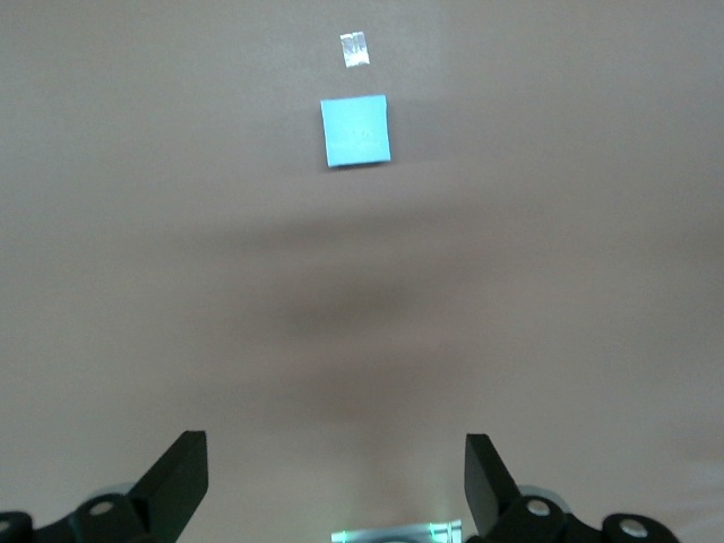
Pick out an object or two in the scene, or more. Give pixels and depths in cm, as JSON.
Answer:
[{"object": "blue block", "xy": [355, 131], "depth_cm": 46.0}]

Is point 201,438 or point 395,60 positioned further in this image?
point 395,60

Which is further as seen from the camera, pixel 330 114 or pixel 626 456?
pixel 626 456

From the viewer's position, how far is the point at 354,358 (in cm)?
55.1

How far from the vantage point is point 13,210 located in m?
0.477

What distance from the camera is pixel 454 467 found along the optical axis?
611mm

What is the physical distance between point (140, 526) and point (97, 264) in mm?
485

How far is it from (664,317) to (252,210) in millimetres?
527

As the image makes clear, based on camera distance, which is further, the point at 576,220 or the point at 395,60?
the point at 576,220

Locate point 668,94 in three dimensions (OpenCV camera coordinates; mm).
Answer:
(329, -198, 472)

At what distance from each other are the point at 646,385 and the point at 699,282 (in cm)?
15.0

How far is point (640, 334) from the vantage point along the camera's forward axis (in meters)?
0.560

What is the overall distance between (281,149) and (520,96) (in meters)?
0.263

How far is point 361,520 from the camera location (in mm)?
634

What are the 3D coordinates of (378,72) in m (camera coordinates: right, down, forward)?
(0.013, -0.211, 0.453)

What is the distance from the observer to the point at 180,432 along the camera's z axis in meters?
0.572

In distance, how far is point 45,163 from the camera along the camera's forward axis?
1.522 ft

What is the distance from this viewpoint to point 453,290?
1.739ft
